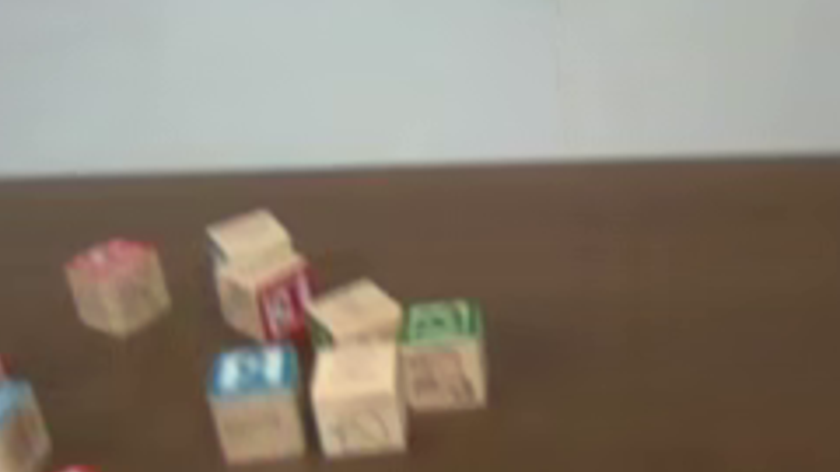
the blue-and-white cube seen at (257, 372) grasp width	3.2 cm
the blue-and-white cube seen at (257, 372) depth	42.1 cm
